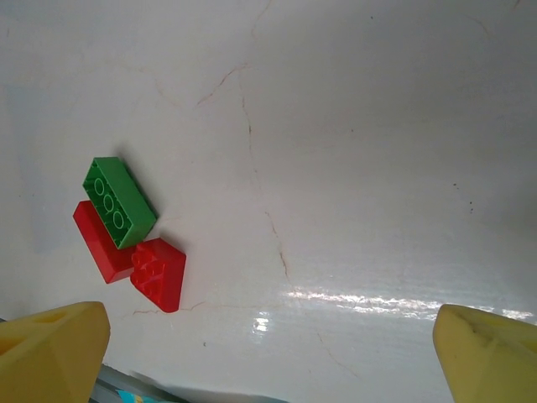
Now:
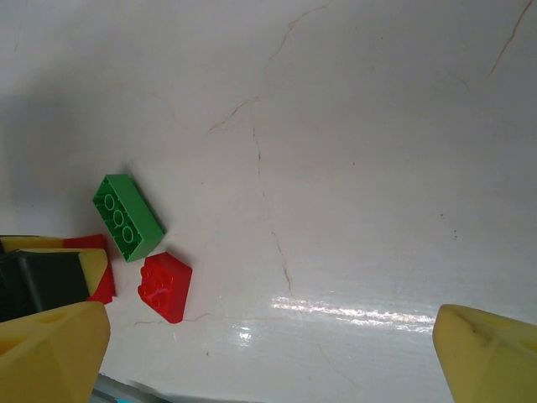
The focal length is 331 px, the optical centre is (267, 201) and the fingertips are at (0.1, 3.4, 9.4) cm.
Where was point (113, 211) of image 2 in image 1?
[103, 196]
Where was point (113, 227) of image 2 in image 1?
[104, 212]
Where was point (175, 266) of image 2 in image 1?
[168, 252]
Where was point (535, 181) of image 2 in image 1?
out of view
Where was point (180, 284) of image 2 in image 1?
[174, 271]
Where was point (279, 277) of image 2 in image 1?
[275, 261]
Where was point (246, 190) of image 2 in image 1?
[237, 167]
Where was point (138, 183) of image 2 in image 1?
[129, 165]
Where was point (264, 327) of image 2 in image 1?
[261, 316]
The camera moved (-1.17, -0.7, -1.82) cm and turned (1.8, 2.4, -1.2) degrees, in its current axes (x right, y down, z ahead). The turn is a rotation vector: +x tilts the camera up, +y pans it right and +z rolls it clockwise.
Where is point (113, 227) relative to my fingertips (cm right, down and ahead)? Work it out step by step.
In image 1: (104, 212)
Lens distortion: small
With the camera's turn undone = (104, 212) rotated by (-1.8, -2.4, 1.2) degrees = (86, 219)
Disparity in x = 86 - 113 = -27 px
Pixels from centre = 86 - 267 = -181 px
Depth = (focal length × move right - pixels from centre × move ahead) / disparity = (331 × (-1.17) - (-181) × (-1.82)) / (-27) = (-387.27 - 329.42) / (-27) = -716.69 / (-27) = 26.5 cm
Right of the camera = (x - centre x) × depth / focal length = (113 - 267) × 26.5 / 331 = -12.3 cm
Down from the camera = (y - centre y) × depth / focal length = (227 - 201) × 26.5 / 331 = 2.1 cm
From the fingertips = (right, down, depth) - fingertips = (-12.3, 2.1, 26.5) - (0.1, 3.4, 9.4) = (-12.4, -1.3, 17.1) cm
Would closing now pinch that exact spot? no
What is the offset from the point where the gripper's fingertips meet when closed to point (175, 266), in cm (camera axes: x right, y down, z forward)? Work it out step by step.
In image 1: (168, 252)
Lens distortion: small
With the camera's turn undone = (168, 252) rotated by (-1.8, -2.4, 1.2) degrees = (151, 261)
Disparity in x = 151 - 175 = -24 px
Pixels from centre = 151 - 267 = -116 px
Depth = (focal length × move right - pixels from centre × move ahead) / disparity = (331 × (-1.17) - (-116) × (-1.82)) / (-24) = (-387.27 - 211.12) / (-24) = -598.39 / (-24) = 24.9 cm
Right of the camera = (x - centre x) × depth / focal length = (175 - 267) × 24.9 / 331 = -6.9 cm
Down from the camera = (y - centre y) × depth / focal length = (266 - 201) × 24.9 / 331 = 4.9 cm
From the fingertips = (right, down, depth) - fingertips = (-6.9, 4.9, 24.9) - (0.1, 3.4, 9.4) = (-7.0, 1.5, 15.5) cm
Would closing now pinch that exact spot? no
